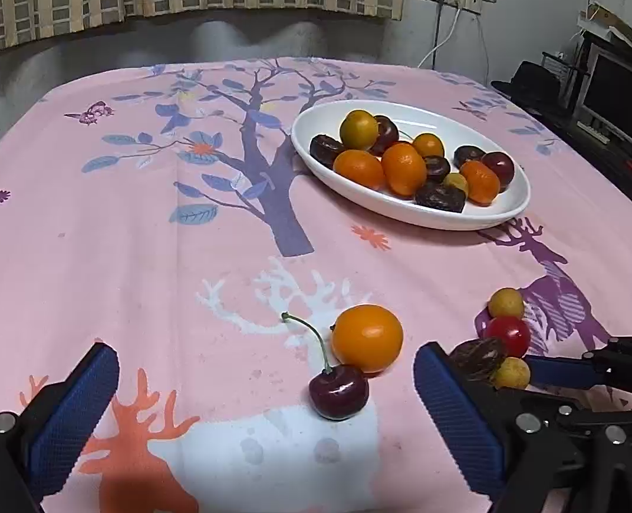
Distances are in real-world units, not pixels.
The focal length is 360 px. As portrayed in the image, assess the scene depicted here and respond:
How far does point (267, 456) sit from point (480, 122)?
57.0 centimetres

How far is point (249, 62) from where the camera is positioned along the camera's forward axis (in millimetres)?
583

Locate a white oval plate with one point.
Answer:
(499, 207)

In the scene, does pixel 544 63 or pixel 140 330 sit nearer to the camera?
pixel 140 330

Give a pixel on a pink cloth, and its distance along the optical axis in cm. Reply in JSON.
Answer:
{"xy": [128, 236], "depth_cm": 24.1}

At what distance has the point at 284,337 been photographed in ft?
0.675

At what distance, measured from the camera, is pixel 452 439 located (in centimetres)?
8.6

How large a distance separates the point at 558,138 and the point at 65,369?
737mm

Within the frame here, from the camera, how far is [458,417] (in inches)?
3.31

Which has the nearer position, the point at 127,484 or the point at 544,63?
the point at 127,484

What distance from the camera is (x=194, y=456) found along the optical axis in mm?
145

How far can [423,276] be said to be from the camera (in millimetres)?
255

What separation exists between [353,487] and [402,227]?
20.4cm

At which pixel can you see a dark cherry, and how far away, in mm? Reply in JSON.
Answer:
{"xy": [337, 390], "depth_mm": 166}

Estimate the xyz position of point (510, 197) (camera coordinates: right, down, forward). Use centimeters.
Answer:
(20.3, -5.8, 33.3)

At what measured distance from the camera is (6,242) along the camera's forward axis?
209 mm

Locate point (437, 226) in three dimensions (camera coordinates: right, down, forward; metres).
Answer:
(0.096, -0.023, 0.274)

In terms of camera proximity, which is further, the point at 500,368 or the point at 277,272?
the point at 277,272

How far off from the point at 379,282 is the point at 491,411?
0.169m

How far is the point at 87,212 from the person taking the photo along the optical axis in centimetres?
25.2
